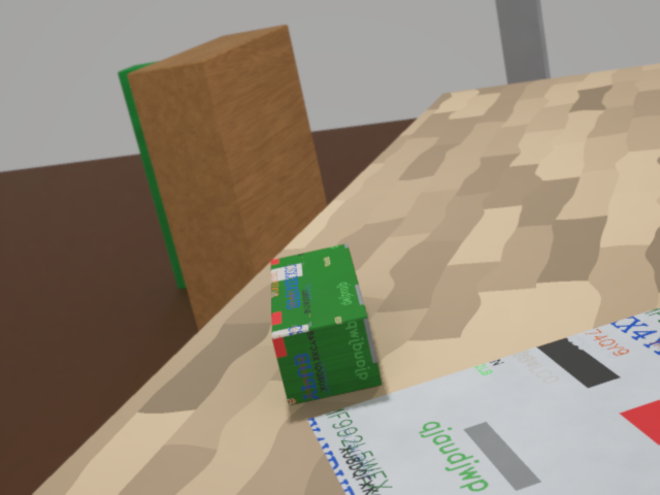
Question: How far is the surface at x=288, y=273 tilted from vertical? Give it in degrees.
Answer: 90

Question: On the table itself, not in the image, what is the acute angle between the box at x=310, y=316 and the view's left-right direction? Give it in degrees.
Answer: 86

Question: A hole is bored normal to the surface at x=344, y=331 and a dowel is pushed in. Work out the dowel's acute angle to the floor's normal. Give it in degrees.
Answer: 90

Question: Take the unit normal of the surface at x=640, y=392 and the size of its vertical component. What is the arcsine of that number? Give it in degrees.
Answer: 90

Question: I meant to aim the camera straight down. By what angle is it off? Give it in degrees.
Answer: 71

